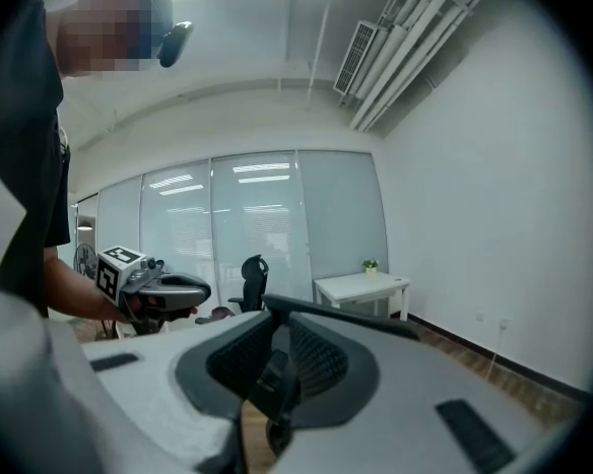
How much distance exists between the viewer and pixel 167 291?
0.164m

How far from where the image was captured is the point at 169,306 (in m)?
0.165

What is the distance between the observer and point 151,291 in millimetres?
154

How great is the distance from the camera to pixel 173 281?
0.205 metres

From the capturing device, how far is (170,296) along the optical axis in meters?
0.165
